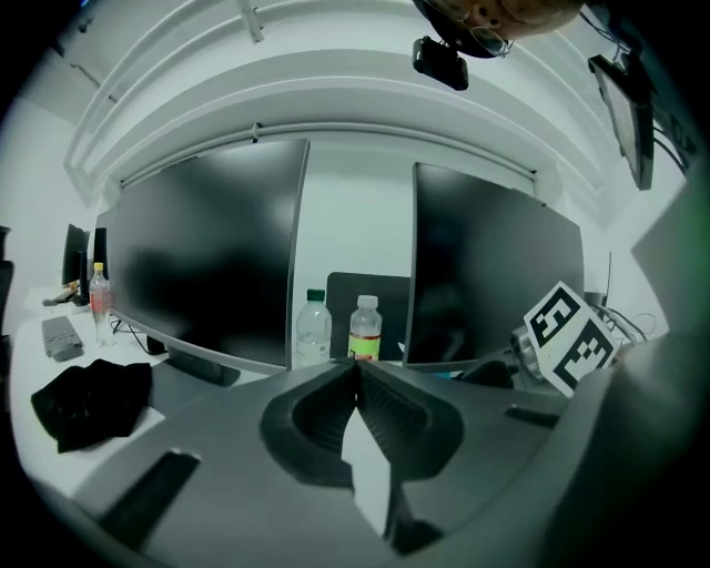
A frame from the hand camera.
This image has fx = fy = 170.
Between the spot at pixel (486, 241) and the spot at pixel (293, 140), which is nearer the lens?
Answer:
Pretty sure it's the spot at pixel (293, 140).
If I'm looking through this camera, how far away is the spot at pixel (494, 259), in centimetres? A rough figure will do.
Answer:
Looks like 22 cm.
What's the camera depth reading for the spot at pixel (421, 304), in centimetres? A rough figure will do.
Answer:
22 cm.
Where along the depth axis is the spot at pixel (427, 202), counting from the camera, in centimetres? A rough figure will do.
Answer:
Maybe 22 cm.
